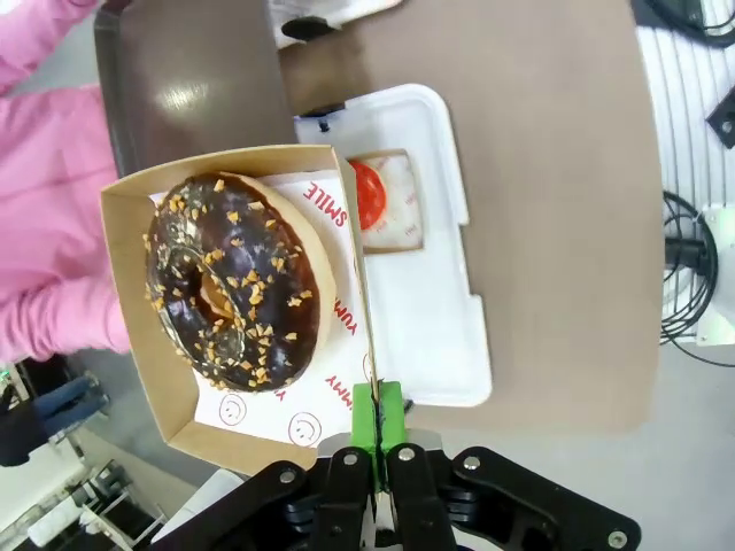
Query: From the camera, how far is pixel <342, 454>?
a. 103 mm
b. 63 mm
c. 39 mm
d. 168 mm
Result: a. 103 mm
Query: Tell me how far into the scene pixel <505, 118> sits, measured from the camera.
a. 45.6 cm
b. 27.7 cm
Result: a. 45.6 cm
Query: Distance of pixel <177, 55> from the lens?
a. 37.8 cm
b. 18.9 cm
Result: a. 37.8 cm
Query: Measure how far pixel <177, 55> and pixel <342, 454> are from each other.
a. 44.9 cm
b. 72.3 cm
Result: a. 44.9 cm
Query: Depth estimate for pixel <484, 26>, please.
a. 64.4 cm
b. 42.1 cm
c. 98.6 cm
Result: b. 42.1 cm
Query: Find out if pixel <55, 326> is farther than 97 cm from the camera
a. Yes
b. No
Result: b. No
